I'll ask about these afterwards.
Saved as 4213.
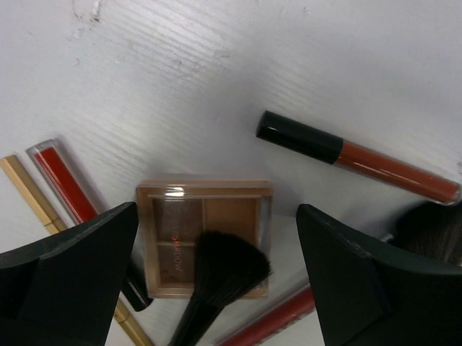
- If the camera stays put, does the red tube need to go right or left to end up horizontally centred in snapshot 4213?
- Right
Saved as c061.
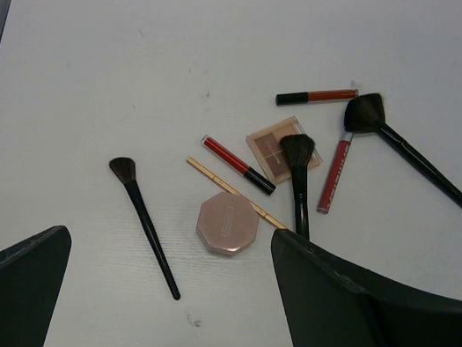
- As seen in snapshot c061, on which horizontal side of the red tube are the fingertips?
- Left
